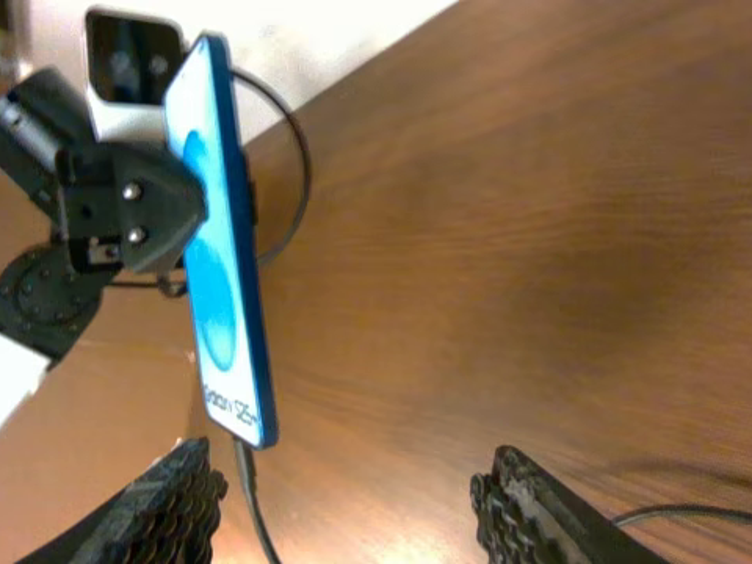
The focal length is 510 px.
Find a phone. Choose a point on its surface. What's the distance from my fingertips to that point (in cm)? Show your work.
Where the fingertips would meet: at (353, 467), depth ~ 9.5 cm
Phone: at (199, 115), depth ~ 19.6 cm
Ahead = object depth - fingertip depth = 19.6 - 9.5 = 10.1 cm
Right of the fingertips ~ -6.0 cm
Down from the fingertips ~ -9.9 cm
Total distance = sqrt(ahead**2 + right**2 + down**2) = sqrt(10.1**2 + (-6.0)**2 + (-9.9)**2) = 15.4 cm
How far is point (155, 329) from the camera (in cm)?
94.9
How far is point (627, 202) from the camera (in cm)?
30.8
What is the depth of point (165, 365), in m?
0.96
